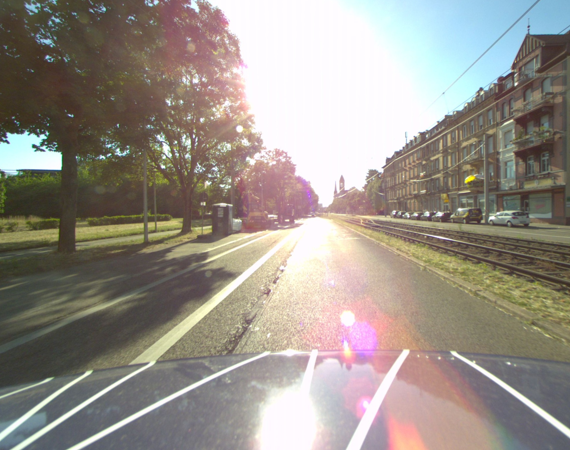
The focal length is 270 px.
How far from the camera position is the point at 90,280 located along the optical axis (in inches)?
313

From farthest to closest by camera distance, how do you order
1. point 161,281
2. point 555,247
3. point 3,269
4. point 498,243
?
1. point 498,243
2. point 555,247
3. point 3,269
4. point 161,281

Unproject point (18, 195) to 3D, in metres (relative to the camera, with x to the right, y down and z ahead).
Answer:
(-62.81, -7.30, 72.12)

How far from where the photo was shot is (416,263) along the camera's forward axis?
24.6 feet

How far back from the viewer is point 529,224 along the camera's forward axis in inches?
865

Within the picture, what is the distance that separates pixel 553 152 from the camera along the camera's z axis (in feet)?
72.4

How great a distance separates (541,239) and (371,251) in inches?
445

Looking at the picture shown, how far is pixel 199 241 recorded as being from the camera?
56.4ft

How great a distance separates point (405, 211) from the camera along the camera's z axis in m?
55.2

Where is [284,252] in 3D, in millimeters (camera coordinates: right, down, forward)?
(45, 1159, 11737)

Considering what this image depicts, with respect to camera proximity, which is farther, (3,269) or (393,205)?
(393,205)

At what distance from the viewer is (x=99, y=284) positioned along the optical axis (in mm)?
7489

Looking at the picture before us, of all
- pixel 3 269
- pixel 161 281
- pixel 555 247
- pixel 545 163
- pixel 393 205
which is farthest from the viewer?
pixel 393 205

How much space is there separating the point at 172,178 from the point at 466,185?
129 feet

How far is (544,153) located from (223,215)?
30478 mm

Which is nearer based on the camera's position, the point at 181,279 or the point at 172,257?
the point at 181,279

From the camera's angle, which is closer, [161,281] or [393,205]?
[161,281]

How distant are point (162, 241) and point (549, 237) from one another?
2277 centimetres

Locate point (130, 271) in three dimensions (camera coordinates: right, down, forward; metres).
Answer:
(-4.70, 1.41, 9.05)

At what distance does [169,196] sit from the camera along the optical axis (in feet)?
252

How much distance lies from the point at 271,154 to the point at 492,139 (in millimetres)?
45858

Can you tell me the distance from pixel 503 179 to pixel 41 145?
39.3 meters

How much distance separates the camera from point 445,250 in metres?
10.7
